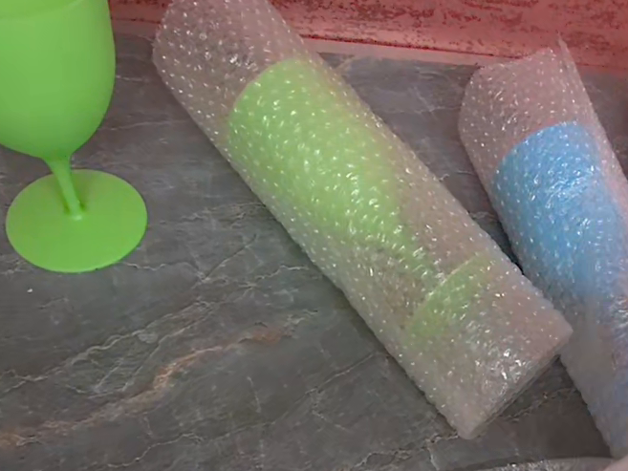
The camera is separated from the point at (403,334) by 367 mm.
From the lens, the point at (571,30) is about 592 mm away.
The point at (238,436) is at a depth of 384 mm.
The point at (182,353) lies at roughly 413 mm from the camera.
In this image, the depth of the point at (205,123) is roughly 454 mm.
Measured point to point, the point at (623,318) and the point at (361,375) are 165 mm apart.
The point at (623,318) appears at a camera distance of 347 mm.
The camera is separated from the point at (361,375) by 406 mm.
